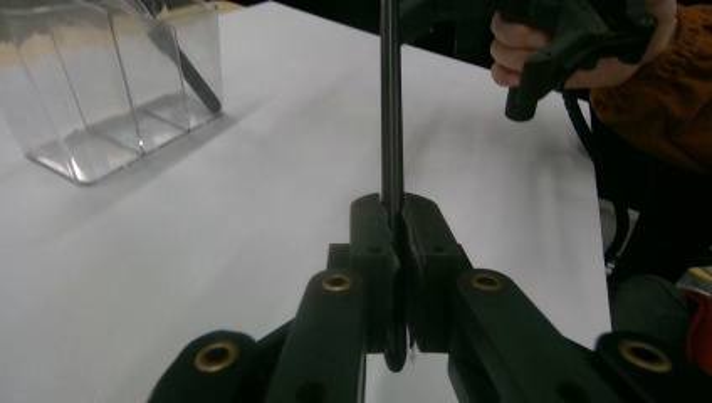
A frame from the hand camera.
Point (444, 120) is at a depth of 38 cm.
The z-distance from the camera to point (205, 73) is 27 cm.
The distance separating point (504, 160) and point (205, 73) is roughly 26 cm.
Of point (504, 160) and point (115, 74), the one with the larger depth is point (504, 160).
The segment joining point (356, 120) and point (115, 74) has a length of 20 cm.
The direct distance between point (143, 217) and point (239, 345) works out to 19 cm.
